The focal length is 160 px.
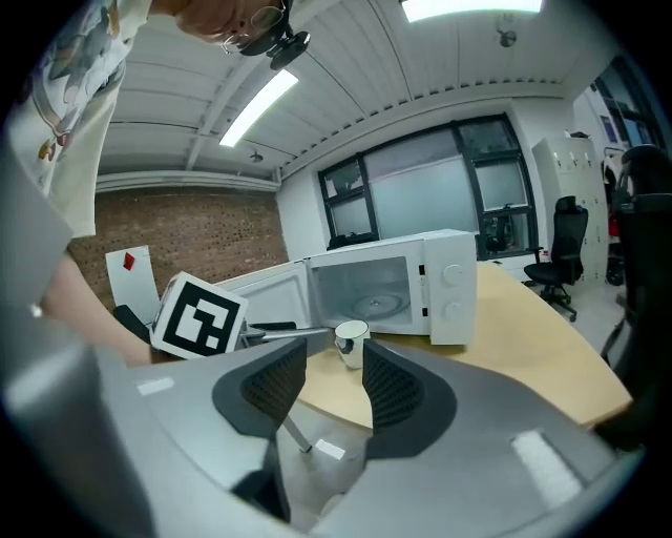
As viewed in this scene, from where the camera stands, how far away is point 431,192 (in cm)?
201.7

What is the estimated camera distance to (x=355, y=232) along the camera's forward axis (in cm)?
284.0

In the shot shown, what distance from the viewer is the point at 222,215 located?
2315 millimetres

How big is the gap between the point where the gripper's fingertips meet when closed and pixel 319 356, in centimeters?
33.5

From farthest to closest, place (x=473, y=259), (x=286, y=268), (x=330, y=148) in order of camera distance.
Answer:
1. (x=330, y=148)
2. (x=286, y=268)
3. (x=473, y=259)

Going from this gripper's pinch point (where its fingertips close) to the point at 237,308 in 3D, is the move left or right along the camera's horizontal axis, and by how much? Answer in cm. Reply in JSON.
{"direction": "left", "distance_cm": 8.0}

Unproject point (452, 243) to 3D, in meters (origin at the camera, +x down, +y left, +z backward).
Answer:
(-0.041, -0.211, -0.254)

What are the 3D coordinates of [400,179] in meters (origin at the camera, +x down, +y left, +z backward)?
(-1.341, -0.978, -2.187)

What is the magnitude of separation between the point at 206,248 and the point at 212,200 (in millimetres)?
838

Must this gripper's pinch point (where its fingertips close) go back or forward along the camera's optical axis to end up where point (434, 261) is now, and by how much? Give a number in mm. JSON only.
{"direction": "forward", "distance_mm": 174}

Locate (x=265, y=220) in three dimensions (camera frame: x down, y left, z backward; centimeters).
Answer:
(-92.3, 146.0, -298.3)

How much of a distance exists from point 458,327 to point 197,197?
10.778ft

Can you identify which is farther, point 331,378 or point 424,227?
point 424,227

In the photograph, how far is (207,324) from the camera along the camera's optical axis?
10.1 centimetres

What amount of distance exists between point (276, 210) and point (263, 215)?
36.7 centimetres

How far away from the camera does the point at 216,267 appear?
7.360 feet

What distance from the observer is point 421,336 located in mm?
359

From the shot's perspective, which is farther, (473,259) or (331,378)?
(331,378)

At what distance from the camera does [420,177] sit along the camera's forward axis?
6.666ft

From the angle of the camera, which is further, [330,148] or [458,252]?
[330,148]

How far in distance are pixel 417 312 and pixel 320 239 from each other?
2.666 meters

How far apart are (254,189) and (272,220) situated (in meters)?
0.713

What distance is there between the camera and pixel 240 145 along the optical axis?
5.828ft

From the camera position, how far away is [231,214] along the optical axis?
2451 millimetres

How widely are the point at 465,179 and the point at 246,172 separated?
363.5 centimetres

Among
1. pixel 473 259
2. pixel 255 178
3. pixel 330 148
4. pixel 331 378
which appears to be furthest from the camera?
pixel 255 178

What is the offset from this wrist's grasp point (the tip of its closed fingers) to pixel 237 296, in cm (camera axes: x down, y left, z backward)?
(-2.6, 8.1, -1.9)
